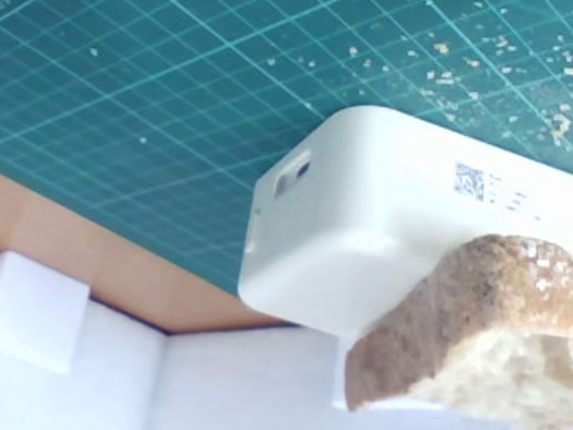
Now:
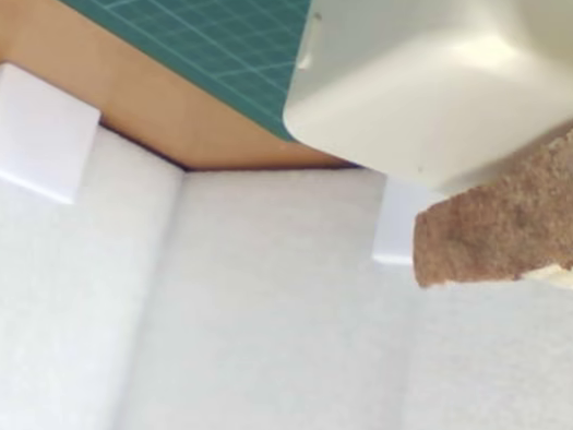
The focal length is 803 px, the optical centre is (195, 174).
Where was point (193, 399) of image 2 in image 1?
out of view
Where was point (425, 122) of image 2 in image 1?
[341, 290]
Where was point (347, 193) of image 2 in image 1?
[307, 348]
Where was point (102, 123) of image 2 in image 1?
[92, 298]
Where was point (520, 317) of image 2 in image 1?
out of view
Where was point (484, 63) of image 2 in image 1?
[368, 249]
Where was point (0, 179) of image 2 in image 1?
[3, 353]
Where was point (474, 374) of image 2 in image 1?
out of view
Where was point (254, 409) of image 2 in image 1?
out of view
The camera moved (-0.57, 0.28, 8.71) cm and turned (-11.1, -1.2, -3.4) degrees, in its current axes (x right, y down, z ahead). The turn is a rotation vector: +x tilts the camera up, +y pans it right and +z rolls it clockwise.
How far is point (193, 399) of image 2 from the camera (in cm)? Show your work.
In image 1: out of view, so can't triangulate
Depth by eye ~ 54.6 cm
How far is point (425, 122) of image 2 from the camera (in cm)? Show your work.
In image 1: (341, 290)
Lens distortion: small
Without the rotation = (341, 290) rotated by (11.1, 1.2, 3.4) degrees = (354, 143)
Parallax in x = 354 - 425 = -71 px
Pixels from centre = 354 - 195 = 159 px
Depth = (focal length * move right - pixels from centre * move ahead) / parallax = (803 * (-0.57) - 159 * 8.71) / (-71) = (-457.71 - 1384.89) / (-71) = -1842.6 / (-71) = 26.0 cm
